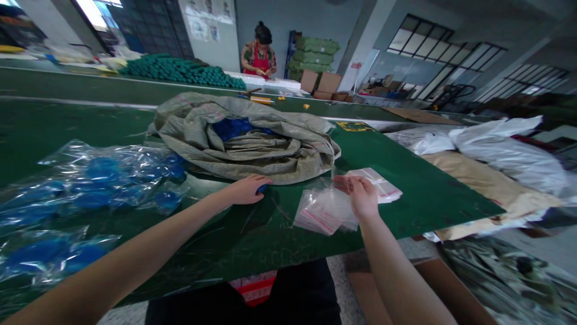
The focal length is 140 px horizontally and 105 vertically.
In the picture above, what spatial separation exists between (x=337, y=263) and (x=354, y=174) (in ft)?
3.043

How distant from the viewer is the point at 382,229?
0.276m

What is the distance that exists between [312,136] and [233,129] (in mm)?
393

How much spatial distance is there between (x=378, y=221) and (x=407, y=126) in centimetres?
157.3

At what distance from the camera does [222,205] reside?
0.310 metres

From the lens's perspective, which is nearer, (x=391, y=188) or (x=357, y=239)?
(x=357, y=239)

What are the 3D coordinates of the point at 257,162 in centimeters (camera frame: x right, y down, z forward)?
(-13.4, -1.1, 53.6)

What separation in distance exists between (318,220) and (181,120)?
0.663 meters

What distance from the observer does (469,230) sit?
0.852 meters

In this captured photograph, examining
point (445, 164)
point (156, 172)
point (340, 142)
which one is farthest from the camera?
point (445, 164)

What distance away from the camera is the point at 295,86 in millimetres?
1951

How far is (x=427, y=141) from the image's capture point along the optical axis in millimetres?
1003

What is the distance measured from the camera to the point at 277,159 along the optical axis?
56.2cm

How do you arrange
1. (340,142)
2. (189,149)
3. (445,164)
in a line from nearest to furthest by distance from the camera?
(189,149) → (340,142) → (445,164)

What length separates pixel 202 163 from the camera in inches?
17.31

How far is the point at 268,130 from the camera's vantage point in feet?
2.366

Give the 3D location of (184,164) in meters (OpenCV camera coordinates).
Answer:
(-0.356, 0.000, 0.461)

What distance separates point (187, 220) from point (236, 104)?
0.671 meters

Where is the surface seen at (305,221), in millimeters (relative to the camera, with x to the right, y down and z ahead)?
(36, 205, 378)

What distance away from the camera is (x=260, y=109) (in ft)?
2.380

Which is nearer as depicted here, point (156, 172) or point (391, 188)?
point (156, 172)

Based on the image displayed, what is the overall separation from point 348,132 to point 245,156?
74.0 cm
